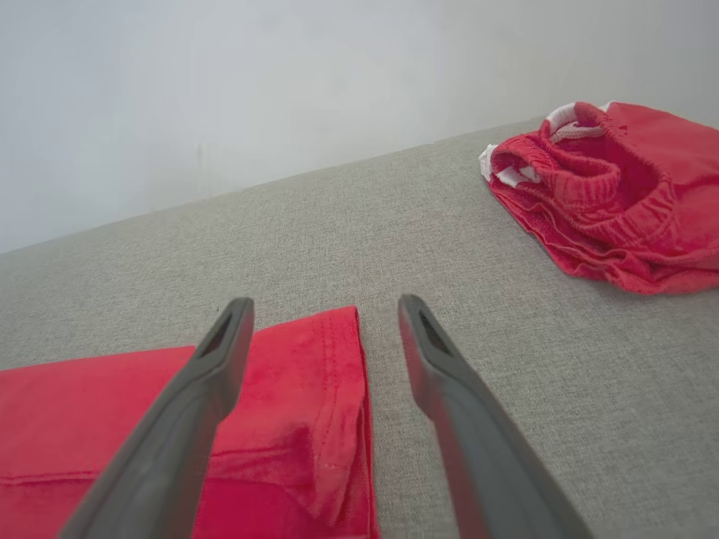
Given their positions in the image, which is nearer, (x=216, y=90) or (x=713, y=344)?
(x=713, y=344)

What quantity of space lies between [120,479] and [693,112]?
74.9cm

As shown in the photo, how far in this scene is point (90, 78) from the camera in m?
0.470

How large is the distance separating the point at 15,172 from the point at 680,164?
0.775 meters

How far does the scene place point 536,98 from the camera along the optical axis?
1.706ft

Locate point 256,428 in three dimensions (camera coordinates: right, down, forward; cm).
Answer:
(-4.5, 6.9, 15.3)

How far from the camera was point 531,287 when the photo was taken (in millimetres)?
200

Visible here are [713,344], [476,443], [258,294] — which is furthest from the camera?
[258,294]

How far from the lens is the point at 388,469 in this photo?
14.3cm

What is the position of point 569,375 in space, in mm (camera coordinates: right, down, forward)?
(91, 46, 160)

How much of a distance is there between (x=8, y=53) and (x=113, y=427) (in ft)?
1.805

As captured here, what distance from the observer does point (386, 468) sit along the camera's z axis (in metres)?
0.144

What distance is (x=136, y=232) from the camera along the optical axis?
1.165 ft

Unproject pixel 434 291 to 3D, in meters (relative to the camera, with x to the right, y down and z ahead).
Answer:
(0.042, 0.013, 0.209)

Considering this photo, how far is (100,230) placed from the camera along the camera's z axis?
0.385 meters

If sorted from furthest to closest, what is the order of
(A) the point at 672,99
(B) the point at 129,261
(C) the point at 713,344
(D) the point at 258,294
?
(A) the point at 672,99 → (B) the point at 129,261 → (D) the point at 258,294 → (C) the point at 713,344

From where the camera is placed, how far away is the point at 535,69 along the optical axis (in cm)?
50.0

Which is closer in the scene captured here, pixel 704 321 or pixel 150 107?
pixel 704 321

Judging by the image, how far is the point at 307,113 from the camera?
515 mm

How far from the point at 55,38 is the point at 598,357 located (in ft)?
2.107

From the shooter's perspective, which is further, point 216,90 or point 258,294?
point 216,90

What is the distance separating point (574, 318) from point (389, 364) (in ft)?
0.302

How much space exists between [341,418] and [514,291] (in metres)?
0.114
